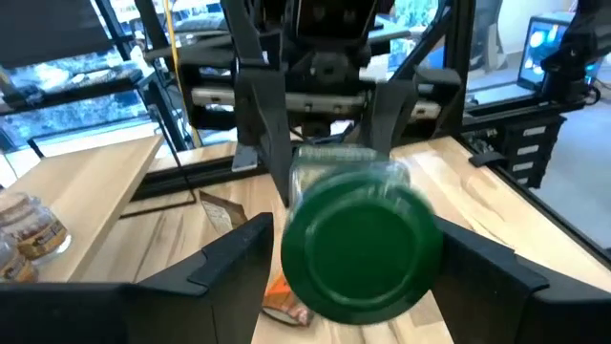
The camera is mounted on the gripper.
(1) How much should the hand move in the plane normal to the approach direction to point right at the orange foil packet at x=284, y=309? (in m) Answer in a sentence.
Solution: In the gripper frame, pointing the fingers straight at the orange foil packet at x=284, y=309 calls for a shift of 0.037 m left and 0.202 m down.
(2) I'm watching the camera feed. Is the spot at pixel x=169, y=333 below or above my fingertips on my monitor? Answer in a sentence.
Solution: The spot at pixel x=169, y=333 appears below the fingertips in the picture.
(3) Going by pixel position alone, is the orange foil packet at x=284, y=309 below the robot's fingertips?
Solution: Yes.
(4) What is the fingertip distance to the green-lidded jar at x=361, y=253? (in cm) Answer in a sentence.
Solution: The distance separating the green-lidded jar at x=361, y=253 from the fingertips is 2.7 cm.
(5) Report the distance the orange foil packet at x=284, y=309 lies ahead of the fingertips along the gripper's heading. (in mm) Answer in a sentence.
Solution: The forward offset of the orange foil packet at x=284, y=309 from the gripper's fingertips along the gripper's pointing direction is 176 mm.
